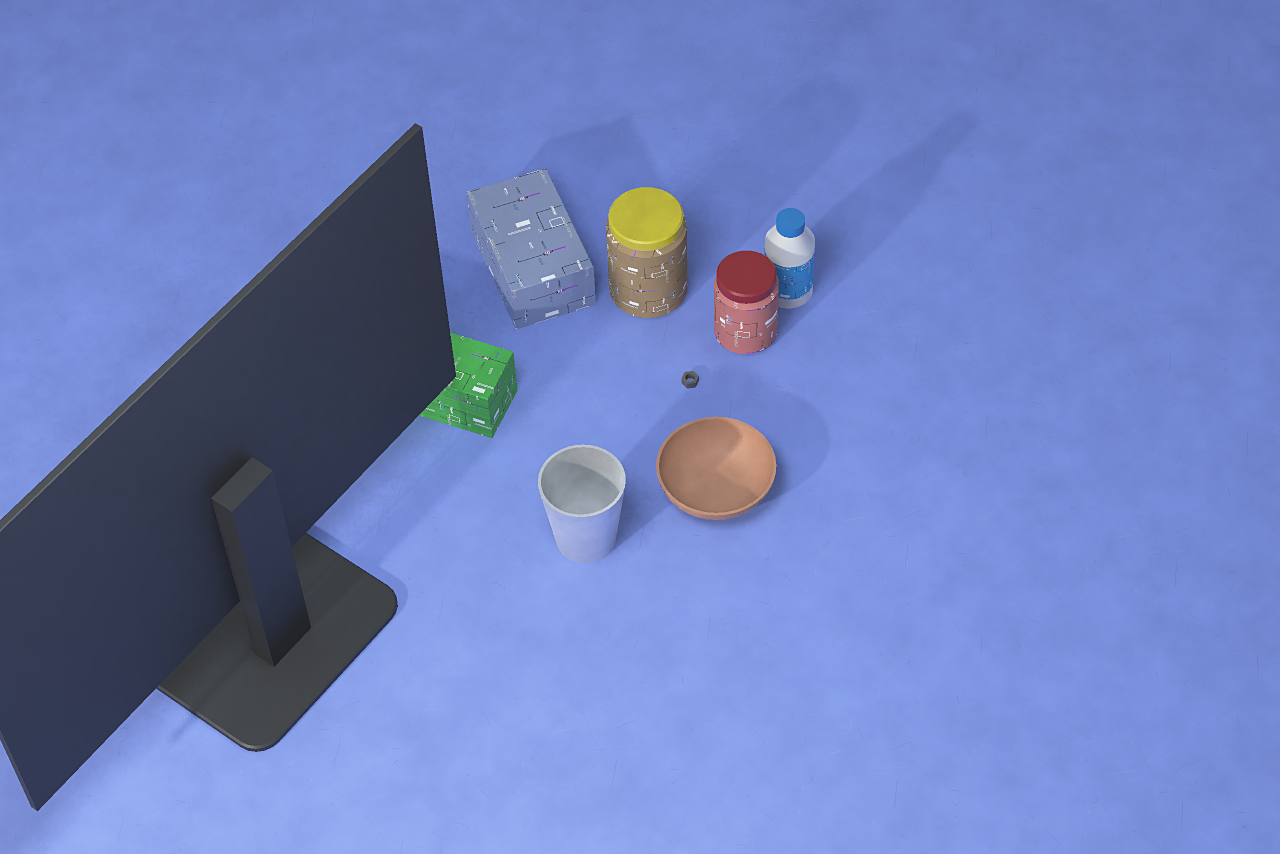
The jar @ 746,302 is how far from the camera? Measure in metres. A rough figure will do.

2.7 meters.

Based on this photo, what's the distance between pixel 380,315 and the bottle @ 792,257? Measure in metres. A rough figure will do.

0.5 meters.

Please report the distance between the lens and the cup @ 583,500. Measure in metres. A rough figure will do.

2.6 meters.

does pixel 446,94 exceed 1 meter in distance from the camera
(yes/no)

Yes.

